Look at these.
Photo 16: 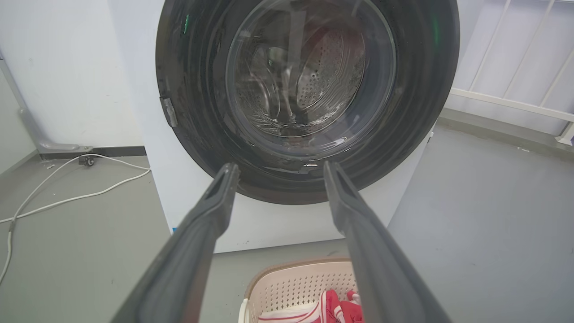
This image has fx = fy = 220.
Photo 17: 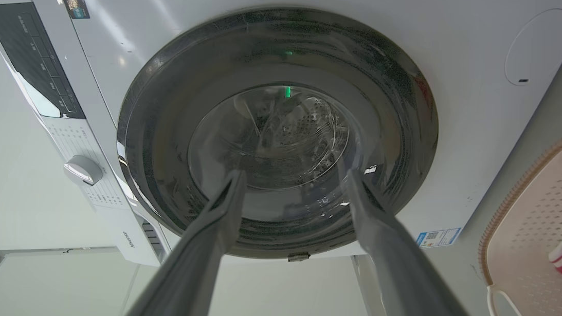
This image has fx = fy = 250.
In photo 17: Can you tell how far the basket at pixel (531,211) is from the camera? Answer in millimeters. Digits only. 347
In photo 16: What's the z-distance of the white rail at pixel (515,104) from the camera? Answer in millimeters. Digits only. 1308
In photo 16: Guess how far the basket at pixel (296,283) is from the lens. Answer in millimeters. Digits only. 484
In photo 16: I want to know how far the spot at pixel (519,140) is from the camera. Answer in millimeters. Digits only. 1342
